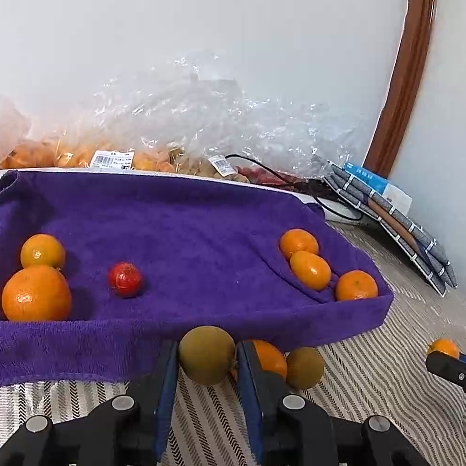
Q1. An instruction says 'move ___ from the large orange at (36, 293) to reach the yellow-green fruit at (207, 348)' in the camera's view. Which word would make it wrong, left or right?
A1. Left

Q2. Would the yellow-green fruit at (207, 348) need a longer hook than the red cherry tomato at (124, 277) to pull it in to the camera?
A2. No

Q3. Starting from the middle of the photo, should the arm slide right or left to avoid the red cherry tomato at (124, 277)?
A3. Right

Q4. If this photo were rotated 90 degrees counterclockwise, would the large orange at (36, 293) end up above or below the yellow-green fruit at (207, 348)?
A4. Below

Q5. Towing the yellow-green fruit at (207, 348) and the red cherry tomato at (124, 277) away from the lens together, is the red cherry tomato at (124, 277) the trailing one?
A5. No

